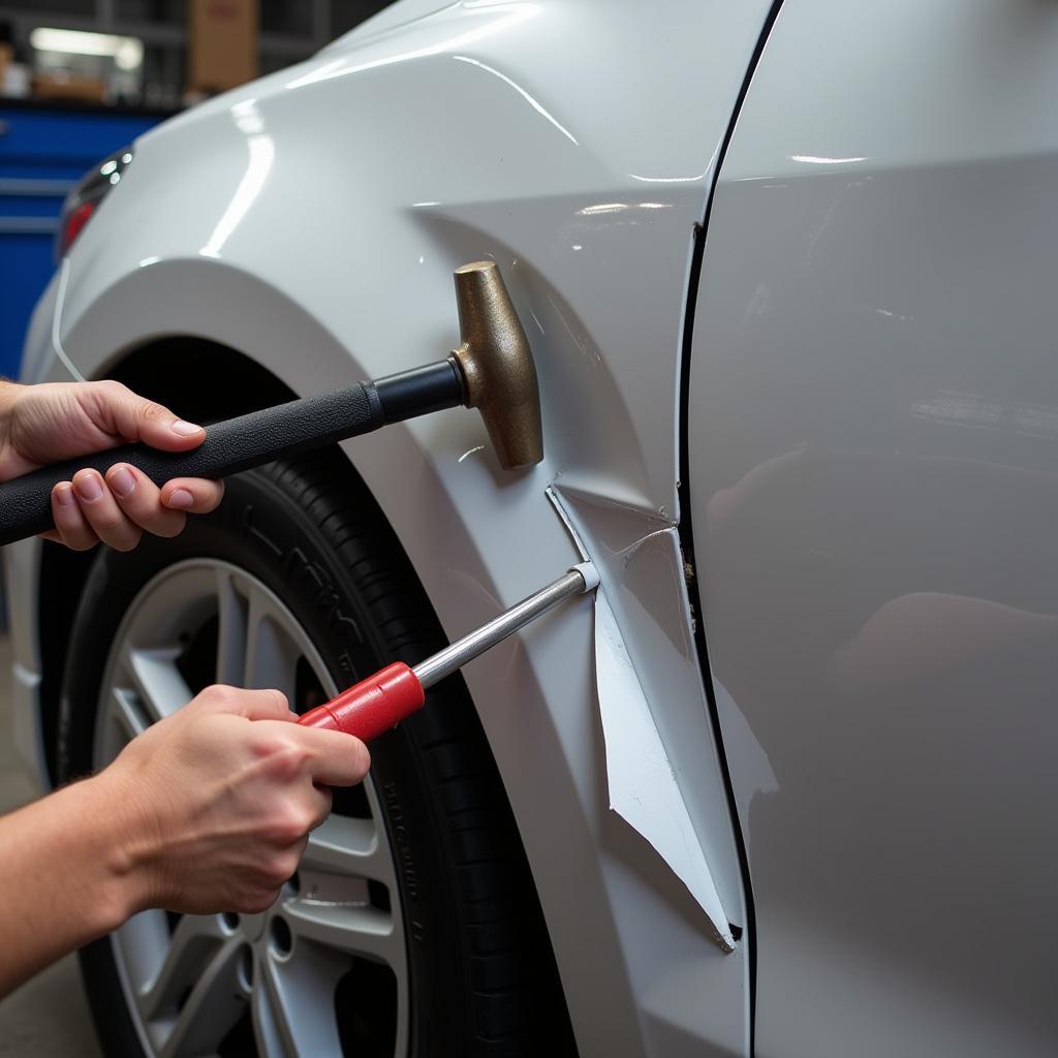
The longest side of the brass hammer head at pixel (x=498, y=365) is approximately 126 mm.
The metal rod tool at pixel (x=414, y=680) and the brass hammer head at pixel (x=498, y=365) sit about 211 mm from each other.
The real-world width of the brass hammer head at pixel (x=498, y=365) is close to 42 mm.
